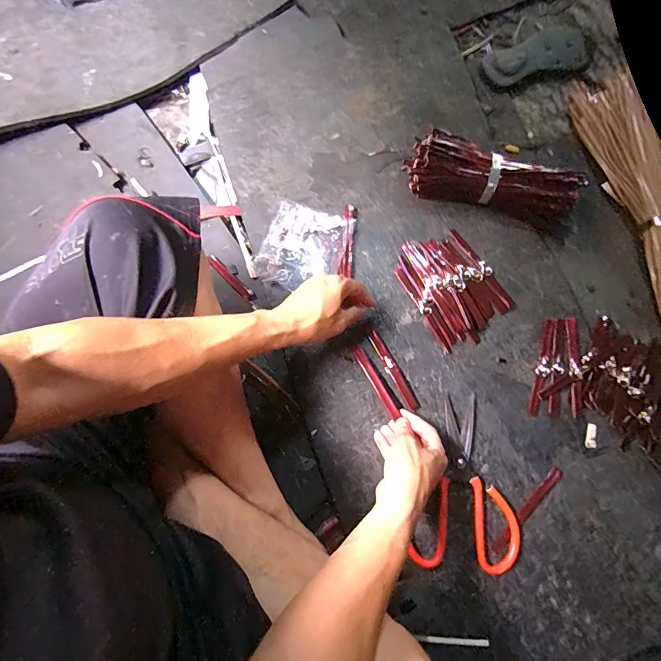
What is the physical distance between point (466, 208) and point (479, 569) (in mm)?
492

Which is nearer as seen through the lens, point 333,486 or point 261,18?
point 333,486

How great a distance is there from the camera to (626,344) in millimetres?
570

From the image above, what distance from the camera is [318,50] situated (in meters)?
0.65

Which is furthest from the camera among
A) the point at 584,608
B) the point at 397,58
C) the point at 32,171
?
the point at 397,58

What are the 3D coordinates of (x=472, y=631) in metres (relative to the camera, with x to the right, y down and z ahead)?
(0.174, 0.369, 0.488)

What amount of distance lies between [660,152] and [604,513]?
538 millimetres

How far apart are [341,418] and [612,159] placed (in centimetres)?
60.1

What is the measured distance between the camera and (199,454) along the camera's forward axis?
45.6 centimetres

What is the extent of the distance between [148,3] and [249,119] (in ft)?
1.05

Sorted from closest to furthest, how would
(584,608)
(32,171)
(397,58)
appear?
1. (584,608)
2. (32,171)
3. (397,58)

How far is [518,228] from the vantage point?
59.1 cm

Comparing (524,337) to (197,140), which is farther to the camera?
(197,140)

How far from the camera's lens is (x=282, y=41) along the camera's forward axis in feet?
2.16

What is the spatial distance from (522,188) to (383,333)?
11.58 inches

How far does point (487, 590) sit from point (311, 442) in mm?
280

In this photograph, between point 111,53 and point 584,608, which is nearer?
point 584,608

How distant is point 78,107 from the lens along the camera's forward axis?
0.63 meters

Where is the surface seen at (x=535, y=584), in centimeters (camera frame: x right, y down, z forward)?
(25.2, 31.2, 48.9)

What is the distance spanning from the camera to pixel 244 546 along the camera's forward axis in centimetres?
39.6

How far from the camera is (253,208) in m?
0.61

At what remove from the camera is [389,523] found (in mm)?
380

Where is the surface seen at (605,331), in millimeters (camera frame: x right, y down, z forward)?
(393, 1, 570)
